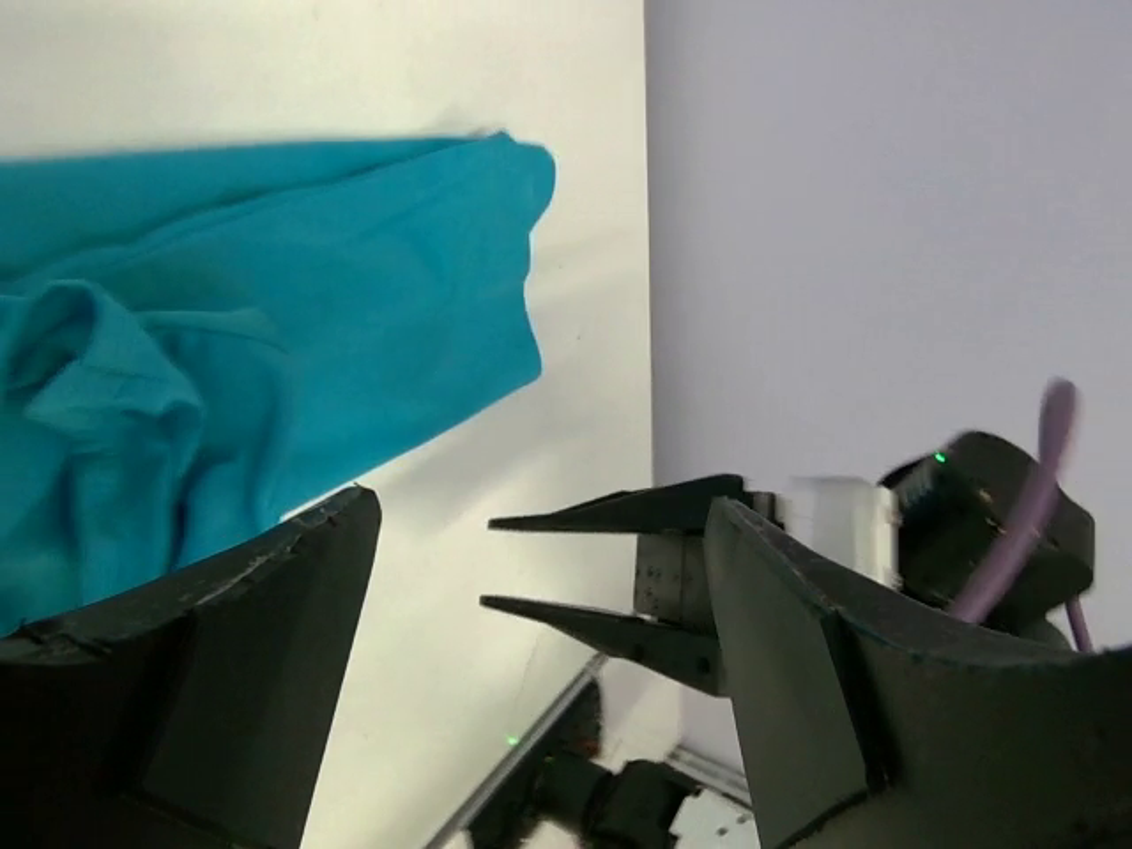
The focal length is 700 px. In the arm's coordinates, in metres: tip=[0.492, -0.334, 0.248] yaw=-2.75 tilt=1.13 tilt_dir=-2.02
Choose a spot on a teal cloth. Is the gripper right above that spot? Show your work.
Teal cloth: at (241, 326)
Going straight down, the gripper lands at: (122, 411)
Offset right in the image ≈ 0.052 m
Offset up in the image ≈ 0.026 m
Image right, in the arm's axes = (cos(yaw), sin(yaw)) = (cos(-2.75), sin(-2.75)) = (-0.924, -0.382)
Image up, in the arm's axes = (-sin(yaw), cos(yaw)) = (0.382, -0.924)
Move = offset right · image right + offset up · image up = 0.052 · (-0.924, -0.382) + 0.026 · (0.382, -0.924) = (-0.038, -0.044) m
Goal = tip + move = (0.492, -0.334) + (-0.038, -0.044) = (0.454, -0.378) m
Length of the move = √((-0.038)² + (-0.044)²) = 0.058 m
Lined up (within 0.02 m)? 0.058 ≥ 0.02, so no
